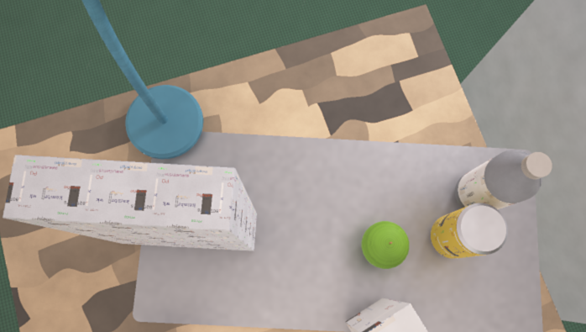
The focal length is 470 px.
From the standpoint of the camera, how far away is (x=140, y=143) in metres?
0.725

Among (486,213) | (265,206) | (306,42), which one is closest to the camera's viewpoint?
(486,213)

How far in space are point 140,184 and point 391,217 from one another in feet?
1.373

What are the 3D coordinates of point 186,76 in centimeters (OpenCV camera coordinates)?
(-17.1, -14.5, 77.1)

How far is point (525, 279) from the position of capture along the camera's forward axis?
70.1cm

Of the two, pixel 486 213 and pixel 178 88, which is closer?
pixel 486 213

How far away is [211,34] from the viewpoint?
5.268 feet

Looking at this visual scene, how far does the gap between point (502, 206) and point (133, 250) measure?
0.529 meters

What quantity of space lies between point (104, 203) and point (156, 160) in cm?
32.8

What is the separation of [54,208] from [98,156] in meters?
0.341

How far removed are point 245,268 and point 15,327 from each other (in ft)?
3.450

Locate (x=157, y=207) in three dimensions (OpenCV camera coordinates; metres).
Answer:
(-0.118, 0.036, 0.416)

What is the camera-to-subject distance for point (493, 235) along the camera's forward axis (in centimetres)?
59.4

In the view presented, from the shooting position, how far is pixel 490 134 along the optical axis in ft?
4.263

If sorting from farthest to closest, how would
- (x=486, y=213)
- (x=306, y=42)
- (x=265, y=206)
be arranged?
(x=306, y=42) → (x=265, y=206) → (x=486, y=213)

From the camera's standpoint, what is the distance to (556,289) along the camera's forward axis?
1.212m

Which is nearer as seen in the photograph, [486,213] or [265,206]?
[486,213]

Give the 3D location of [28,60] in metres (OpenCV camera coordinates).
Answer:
(-0.867, -0.346, 1.577)

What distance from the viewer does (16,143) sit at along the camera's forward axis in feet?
2.436

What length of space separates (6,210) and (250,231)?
11.43 inches

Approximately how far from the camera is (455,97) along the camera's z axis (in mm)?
768

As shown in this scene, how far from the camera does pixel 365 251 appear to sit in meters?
0.667

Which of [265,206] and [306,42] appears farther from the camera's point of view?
[306,42]
